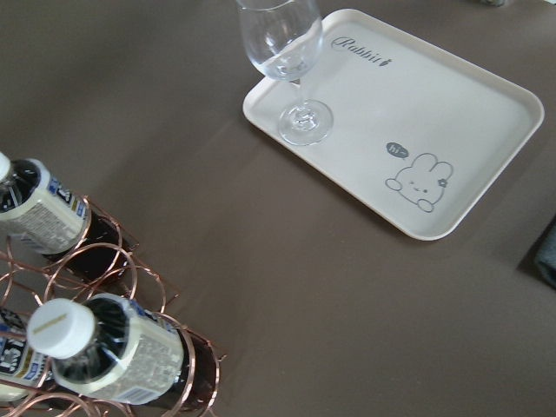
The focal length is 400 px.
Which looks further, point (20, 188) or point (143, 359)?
point (20, 188)

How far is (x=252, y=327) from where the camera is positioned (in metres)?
0.420

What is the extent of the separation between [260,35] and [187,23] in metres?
0.327

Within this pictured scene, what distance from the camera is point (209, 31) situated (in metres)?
0.614

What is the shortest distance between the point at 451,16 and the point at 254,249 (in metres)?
0.400

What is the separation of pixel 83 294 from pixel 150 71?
337 mm

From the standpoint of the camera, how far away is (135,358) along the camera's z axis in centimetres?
25.0

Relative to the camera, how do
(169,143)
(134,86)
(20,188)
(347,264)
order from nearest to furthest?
(20,188), (347,264), (169,143), (134,86)

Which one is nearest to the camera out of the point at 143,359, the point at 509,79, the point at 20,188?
the point at 143,359

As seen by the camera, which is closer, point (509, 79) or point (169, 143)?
point (509, 79)

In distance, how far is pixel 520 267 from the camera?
1.275 ft

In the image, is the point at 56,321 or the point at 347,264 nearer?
the point at 56,321

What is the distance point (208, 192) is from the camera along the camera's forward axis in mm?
497

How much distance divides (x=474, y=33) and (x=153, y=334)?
512 mm

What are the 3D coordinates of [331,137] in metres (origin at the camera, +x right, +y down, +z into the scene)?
(0.064, -0.085, 0.491)

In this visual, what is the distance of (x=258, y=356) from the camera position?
407mm

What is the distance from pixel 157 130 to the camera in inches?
21.88

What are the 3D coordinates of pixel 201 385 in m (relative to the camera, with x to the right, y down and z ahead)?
(-0.067, 0.153, 0.344)

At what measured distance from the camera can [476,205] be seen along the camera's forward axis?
1.383 ft

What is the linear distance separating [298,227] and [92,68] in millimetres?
440

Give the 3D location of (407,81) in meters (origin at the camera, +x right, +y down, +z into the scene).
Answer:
(0.159, -0.157, 0.501)

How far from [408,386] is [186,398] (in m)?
0.200

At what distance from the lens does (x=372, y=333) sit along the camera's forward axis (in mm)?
393
